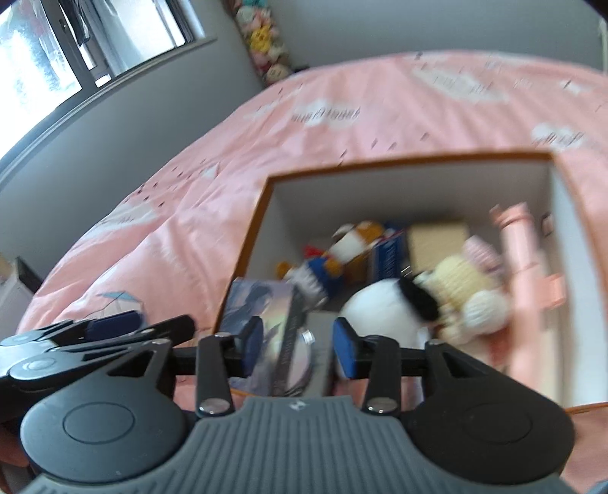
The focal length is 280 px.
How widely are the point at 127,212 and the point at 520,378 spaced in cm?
71.4

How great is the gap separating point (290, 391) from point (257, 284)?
0.085 metres

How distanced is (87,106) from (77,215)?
539mm

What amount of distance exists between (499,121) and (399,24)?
60.07 inches

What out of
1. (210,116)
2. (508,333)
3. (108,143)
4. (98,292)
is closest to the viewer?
(508,333)

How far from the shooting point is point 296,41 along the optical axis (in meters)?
1.658

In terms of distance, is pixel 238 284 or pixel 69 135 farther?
pixel 69 135

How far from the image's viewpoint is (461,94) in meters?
0.482

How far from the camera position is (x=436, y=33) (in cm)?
121.1

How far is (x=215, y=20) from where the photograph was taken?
1.408 meters

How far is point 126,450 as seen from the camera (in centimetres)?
3.7

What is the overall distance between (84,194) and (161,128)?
1.878ft

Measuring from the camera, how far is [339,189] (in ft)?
0.925

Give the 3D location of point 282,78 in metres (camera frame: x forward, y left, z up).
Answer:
(1.813, 0.119, 1.313)

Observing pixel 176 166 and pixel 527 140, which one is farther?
pixel 176 166

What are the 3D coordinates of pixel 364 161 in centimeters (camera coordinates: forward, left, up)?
(24.4, -5.9, 8.6)

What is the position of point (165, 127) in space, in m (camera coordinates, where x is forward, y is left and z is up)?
(1.363, 0.749, 0.724)

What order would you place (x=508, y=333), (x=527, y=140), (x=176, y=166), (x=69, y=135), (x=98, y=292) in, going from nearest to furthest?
(x=508, y=333), (x=98, y=292), (x=527, y=140), (x=176, y=166), (x=69, y=135)

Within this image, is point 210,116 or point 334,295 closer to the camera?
point 334,295

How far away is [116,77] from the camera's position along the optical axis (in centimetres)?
106.5

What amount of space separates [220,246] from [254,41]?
1.997 metres

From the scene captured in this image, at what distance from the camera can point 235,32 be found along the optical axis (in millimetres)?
1576

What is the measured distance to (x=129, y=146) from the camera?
1.208 metres
